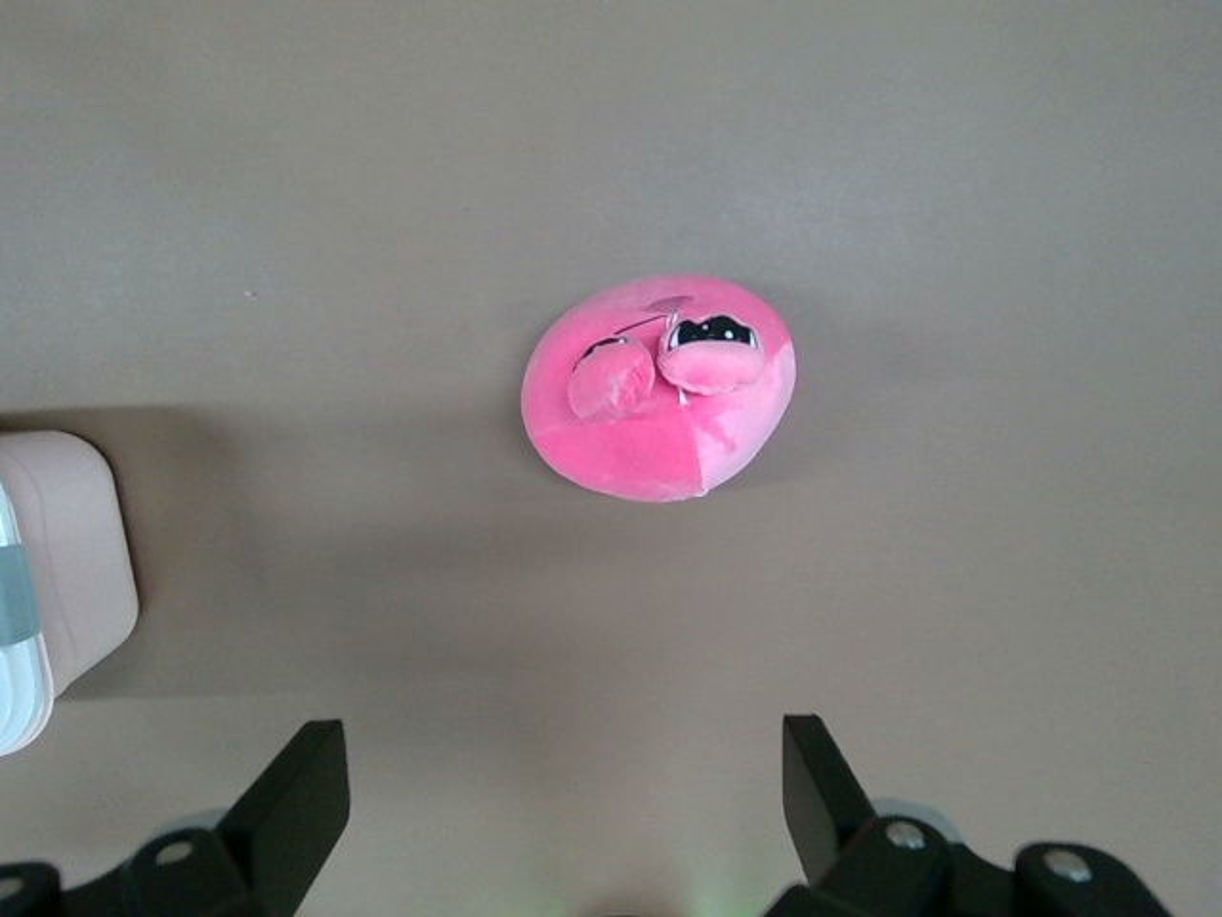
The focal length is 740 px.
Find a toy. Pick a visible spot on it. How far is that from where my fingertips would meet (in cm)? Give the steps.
Where the fingertips would meet: at (567, 730), depth ≈ 16.4 cm
Toy: at (659, 383), depth ≈ 42.2 cm
Forward = object depth - fingertip depth = 42.2 - 16.4 = 25.8 cm
Right of the fingertips ≈ 3.6 cm
Down from the fingertips ≈ -10.4 cm
Distance = √(forward² + right² + down²) = √(25.8² + 3.6² + (-10.4)²) = 28.0 cm
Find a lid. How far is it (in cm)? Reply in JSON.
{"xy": [27, 688], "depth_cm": 49.4}
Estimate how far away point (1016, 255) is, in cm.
54.3
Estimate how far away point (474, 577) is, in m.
0.623
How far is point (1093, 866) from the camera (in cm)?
9.8
